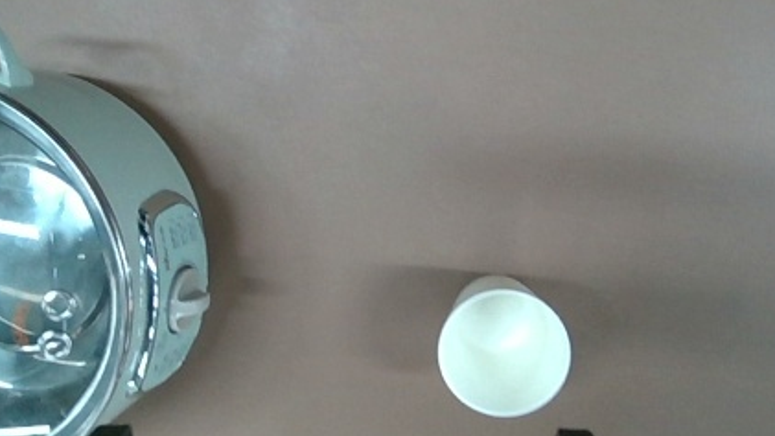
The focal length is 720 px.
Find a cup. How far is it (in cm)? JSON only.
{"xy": [503, 350], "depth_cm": 42.1}
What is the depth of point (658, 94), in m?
0.474
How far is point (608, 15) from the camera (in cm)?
47.0
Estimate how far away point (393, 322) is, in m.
0.509
